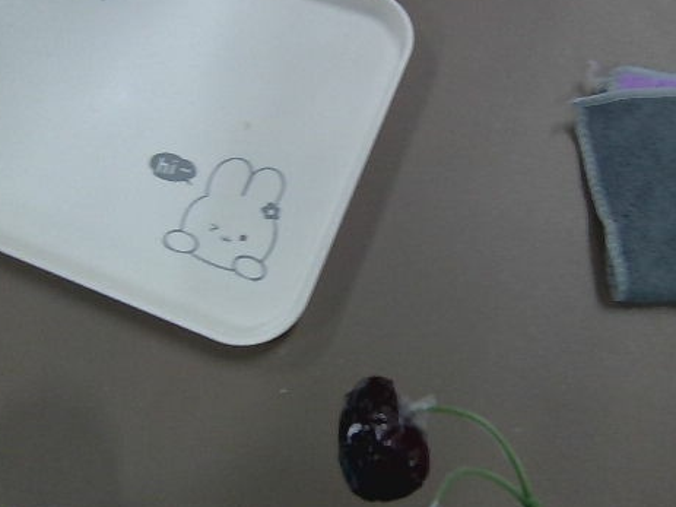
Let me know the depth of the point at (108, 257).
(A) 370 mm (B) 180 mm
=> (A) 370 mm
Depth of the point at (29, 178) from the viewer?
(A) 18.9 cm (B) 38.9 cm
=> (B) 38.9 cm
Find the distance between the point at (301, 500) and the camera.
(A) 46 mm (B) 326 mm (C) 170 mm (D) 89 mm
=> (B) 326 mm
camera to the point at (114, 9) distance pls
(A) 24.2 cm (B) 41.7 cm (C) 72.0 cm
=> (B) 41.7 cm
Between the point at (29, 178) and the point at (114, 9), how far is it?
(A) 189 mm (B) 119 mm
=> (B) 119 mm
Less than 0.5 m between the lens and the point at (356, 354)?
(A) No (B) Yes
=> (B) Yes
